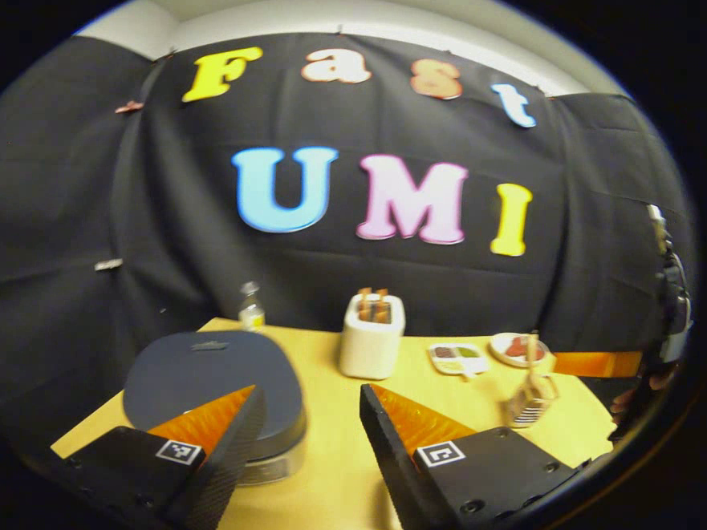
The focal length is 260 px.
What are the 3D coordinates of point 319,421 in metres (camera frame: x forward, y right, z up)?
(0.382, -0.050, -0.321)

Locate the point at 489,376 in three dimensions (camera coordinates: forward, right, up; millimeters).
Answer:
(543, 364, -317)

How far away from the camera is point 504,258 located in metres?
0.823

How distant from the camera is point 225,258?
0.755m

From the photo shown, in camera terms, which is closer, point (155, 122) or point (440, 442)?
point (440, 442)

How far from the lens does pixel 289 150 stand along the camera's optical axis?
2.426 feet

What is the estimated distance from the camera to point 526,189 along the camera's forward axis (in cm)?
78.0

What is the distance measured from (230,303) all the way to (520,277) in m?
1.052

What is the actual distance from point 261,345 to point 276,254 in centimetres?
49.1

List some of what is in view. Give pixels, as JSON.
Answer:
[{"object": "rice cooker", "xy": [211, 376]}]

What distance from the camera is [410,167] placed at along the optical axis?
775 millimetres

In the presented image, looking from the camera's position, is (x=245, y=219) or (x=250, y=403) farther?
(x=245, y=219)

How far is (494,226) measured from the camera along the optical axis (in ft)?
2.654

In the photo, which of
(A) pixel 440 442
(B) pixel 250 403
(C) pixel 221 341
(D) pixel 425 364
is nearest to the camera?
(A) pixel 440 442

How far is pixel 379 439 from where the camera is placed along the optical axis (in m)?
0.092

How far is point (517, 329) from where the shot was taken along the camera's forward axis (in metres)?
0.856

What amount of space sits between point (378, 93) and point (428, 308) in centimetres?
88.0

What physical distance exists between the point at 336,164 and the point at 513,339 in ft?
2.868
